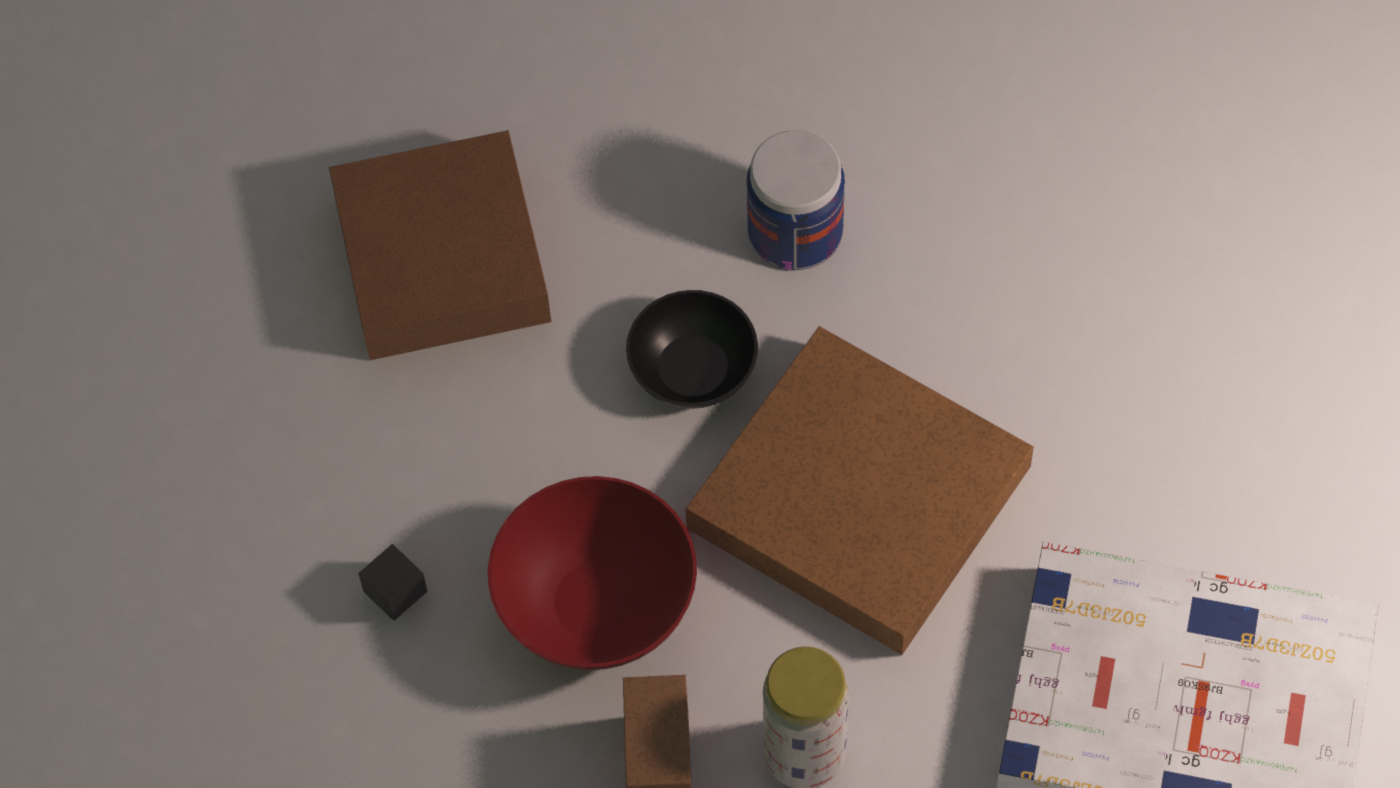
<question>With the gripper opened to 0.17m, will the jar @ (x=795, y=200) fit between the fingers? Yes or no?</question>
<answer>yes</answer>
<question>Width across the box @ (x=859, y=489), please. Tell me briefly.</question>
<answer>0.22m or so.</answer>
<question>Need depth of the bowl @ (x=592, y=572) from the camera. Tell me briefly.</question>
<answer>It's roughly 2.76m from the lens.</answer>
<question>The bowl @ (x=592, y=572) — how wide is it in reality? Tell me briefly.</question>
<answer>Just about 0.16m.</answer>
